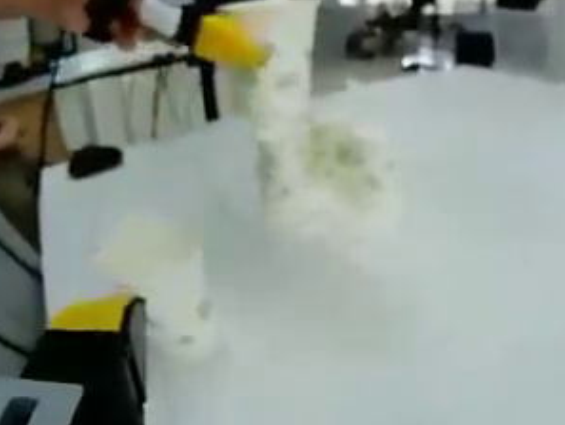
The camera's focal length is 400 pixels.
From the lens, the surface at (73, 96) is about five feet away.
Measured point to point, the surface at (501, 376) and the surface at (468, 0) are eighteen feet apart.
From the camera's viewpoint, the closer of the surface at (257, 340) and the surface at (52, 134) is the surface at (257, 340).
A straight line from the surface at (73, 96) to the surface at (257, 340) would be six feet long.
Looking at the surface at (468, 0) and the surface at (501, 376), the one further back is the surface at (468, 0).
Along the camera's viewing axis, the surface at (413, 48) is sixteen feet out.
